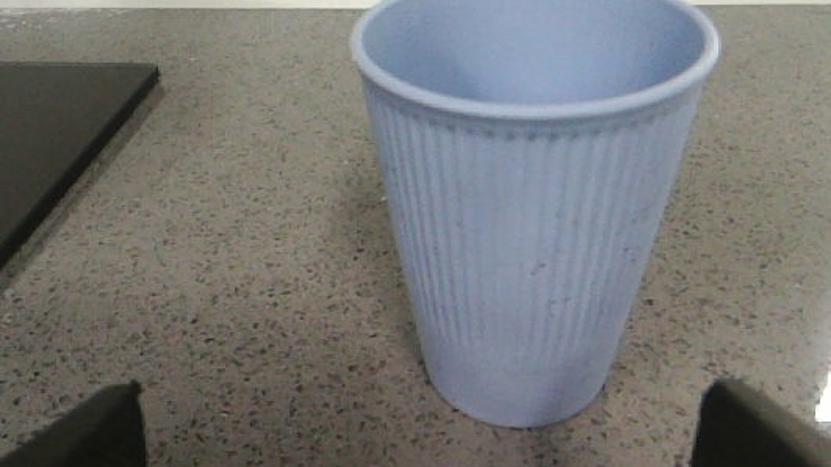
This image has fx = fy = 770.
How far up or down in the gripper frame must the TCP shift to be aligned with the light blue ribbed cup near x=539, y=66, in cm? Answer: up: 4
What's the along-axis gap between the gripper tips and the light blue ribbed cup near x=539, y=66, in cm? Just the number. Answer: 12
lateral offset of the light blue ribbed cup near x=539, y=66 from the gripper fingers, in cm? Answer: right: 3
